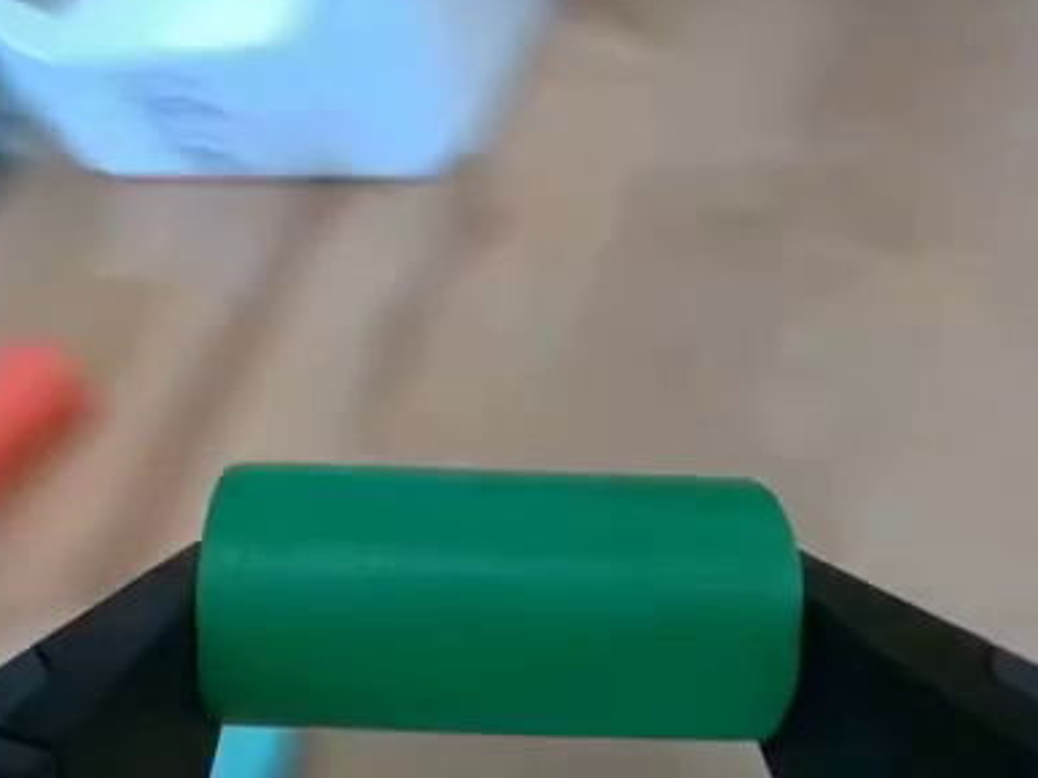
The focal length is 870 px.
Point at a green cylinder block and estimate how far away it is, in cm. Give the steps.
Pixel: (501, 601)
Edge pixels: (196, 593), (798, 612)
Apparent size = √((798 - 196)² + (612 - 593)²) = 602 px
Real size ≈ 6.0 cm
Distance = focal length · real size / apparent size = 870 · 6.0 / 602 = 8.7 cm
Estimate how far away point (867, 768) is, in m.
0.08
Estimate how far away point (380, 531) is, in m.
0.09
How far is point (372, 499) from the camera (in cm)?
9.4
